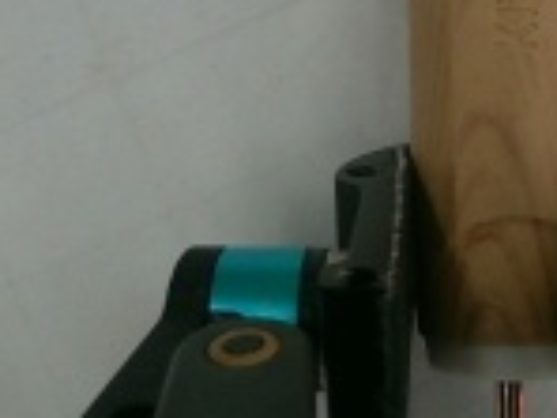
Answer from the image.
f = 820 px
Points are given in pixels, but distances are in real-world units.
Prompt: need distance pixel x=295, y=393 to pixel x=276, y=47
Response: 6.2 cm

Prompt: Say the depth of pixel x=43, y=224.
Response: 11.9 cm

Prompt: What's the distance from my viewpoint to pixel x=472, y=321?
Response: 7.9 cm

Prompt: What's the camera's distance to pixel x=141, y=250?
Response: 11.6 cm

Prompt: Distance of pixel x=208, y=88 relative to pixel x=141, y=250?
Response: 2.4 cm

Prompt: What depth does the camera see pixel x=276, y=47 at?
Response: 11.2 cm

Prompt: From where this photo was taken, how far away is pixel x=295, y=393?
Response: 6.2 cm

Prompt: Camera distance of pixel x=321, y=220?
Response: 11.2 cm

